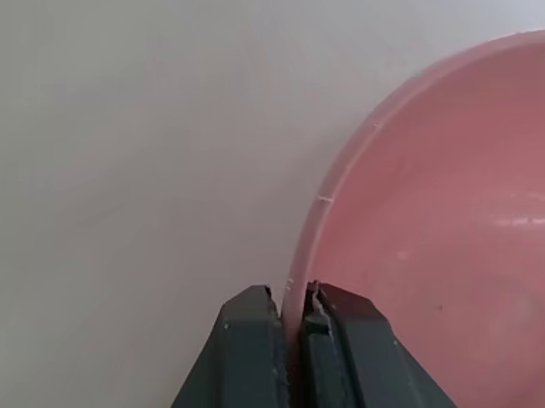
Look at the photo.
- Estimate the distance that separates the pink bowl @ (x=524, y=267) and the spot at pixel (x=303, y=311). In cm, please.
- roughly 7.3 centimetres
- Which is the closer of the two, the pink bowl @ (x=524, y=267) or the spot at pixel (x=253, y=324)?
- the spot at pixel (x=253, y=324)
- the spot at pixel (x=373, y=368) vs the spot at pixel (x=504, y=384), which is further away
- the spot at pixel (x=504, y=384)
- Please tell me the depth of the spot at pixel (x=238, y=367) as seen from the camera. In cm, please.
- roughly 6.7 centimetres
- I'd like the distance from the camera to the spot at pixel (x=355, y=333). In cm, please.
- roughly 7.3 centimetres
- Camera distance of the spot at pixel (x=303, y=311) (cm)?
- roughly 8.5 centimetres
